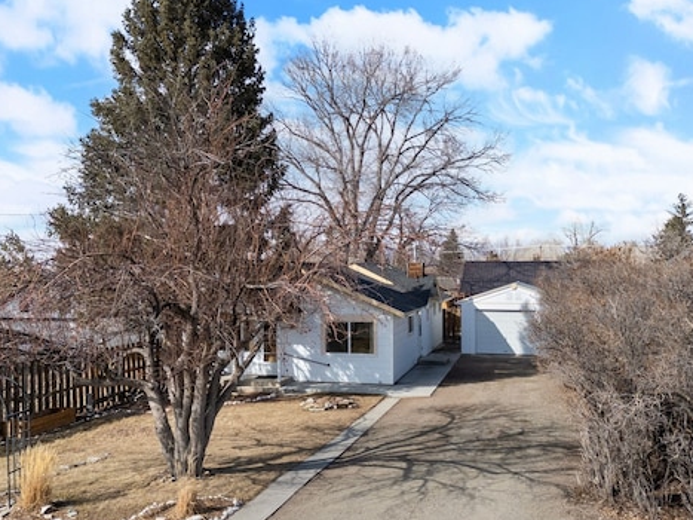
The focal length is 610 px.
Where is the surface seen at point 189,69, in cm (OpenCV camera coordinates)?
(-411, -499, 1625)

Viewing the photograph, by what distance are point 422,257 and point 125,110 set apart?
10.9m

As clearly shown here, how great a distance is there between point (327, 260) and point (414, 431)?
5327mm

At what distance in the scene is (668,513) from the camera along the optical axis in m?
6.87

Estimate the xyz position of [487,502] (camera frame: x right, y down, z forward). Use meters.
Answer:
(1.75, 3.01, 7.53)

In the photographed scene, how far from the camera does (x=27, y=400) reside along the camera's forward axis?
1236cm

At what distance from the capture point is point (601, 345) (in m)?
7.18

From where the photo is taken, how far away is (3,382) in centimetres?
1209

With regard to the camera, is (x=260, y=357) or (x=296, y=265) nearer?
(x=296, y=265)

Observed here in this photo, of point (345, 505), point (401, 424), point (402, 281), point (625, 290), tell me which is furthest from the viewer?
point (402, 281)

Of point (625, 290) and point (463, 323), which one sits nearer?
point (625, 290)

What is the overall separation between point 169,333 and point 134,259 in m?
1.69

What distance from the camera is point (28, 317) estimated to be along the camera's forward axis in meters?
8.12

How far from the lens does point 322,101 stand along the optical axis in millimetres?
30023

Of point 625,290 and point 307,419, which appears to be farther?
point 307,419

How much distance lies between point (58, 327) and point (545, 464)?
7.44 metres

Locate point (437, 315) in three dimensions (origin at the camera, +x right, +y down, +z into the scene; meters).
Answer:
(4.35, 2.68, 29.40)

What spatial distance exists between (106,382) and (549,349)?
262 inches

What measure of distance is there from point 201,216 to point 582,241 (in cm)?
3576

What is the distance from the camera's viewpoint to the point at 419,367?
71.2ft

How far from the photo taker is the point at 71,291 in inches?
295

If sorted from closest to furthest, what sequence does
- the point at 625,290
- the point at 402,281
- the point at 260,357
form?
the point at 625,290
the point at 260,357
the point at 402,281

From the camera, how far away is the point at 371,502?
7593mm
